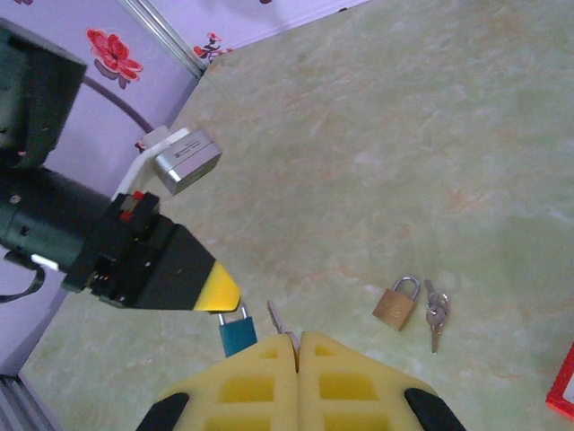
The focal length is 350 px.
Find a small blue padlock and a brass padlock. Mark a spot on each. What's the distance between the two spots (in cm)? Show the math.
Small blue padlock: pixel (238, 334), depth ≈ 24.7 cm
Brass padlock: pixel (395, 307), depth ≈ 26.5 cm
Gap across the image ≈ 11.8 cm
Depth gap = 26.5 - 24.7 = 1.8 cm
Distance = √(gap across the image² + depth gap²) = √(11.8² + 1.8²) = 11.9 cm
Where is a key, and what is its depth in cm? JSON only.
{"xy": [435, 319], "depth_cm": 25.3}
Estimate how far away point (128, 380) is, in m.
0.401
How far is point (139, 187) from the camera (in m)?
0.225
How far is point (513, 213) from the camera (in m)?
0.262
